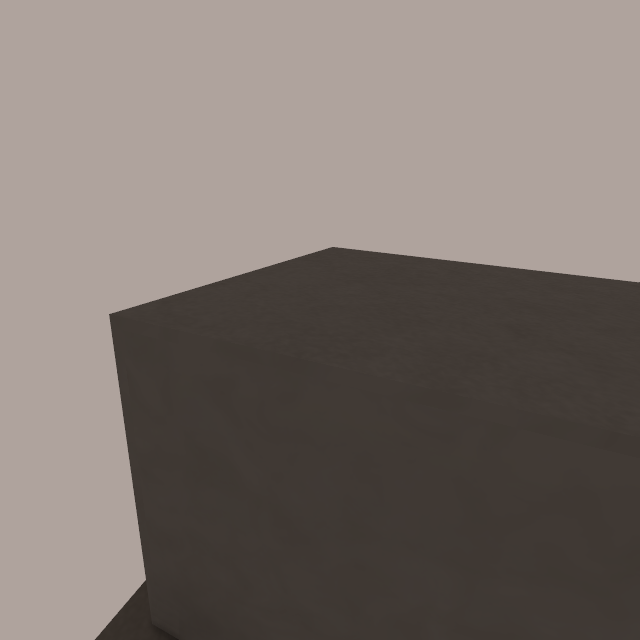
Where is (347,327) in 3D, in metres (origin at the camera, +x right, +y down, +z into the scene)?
(0.161, 0.044, 2.056)

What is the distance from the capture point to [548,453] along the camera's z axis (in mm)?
1336

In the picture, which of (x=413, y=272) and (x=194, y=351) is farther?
(x=413, y=272)

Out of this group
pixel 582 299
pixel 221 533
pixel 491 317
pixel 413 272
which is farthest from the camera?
pixel 413 272

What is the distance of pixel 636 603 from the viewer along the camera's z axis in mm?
1377

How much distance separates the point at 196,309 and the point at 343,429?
3.874 ft

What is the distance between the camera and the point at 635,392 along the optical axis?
59.83 inches

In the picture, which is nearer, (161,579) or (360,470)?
(360,470)

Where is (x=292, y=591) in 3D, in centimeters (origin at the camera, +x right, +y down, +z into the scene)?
(-16.5, 163.3, 211.8)

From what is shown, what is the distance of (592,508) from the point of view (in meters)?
1.33

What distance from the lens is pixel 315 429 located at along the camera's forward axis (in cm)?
170.6

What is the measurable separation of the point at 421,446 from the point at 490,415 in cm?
32.2

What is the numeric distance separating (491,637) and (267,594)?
4.217ft

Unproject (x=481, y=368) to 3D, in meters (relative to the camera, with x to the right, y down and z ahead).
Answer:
(0.756, 0.227, 1.647)

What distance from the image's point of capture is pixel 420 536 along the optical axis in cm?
166.1

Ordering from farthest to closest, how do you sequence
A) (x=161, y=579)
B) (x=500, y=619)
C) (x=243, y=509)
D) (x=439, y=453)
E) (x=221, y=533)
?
(x=161, y=579)
(x=221, y=533)
(x=243, y=509)
(x=500, y=619)
(x=439, y=453)

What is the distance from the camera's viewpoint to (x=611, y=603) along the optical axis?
141.4cm

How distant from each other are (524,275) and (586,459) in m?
3.33

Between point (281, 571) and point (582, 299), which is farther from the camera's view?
point (582, 299)

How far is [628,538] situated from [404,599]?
107.0 cm

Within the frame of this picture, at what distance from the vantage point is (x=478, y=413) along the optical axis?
139.0 cm

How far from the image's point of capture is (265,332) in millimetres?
1899

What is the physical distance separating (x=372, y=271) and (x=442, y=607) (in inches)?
109.73
